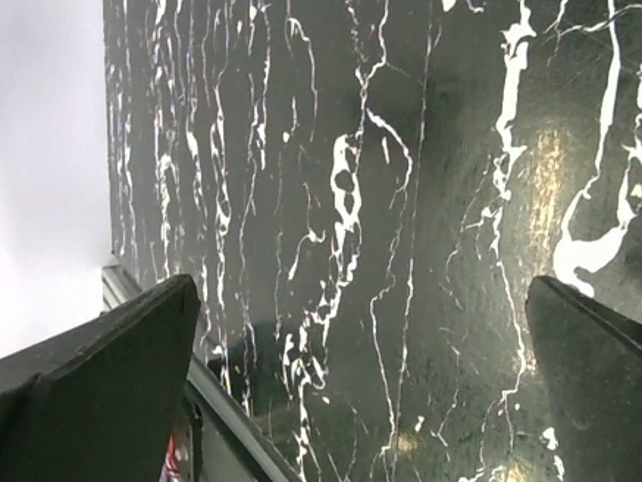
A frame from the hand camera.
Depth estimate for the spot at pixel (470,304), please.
Depth: 20.5 cm.
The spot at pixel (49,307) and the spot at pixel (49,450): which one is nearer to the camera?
The spot at pixel (49,450), it seems.
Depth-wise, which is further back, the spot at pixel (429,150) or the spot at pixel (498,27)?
The spot at pixel (429,150) is farther.
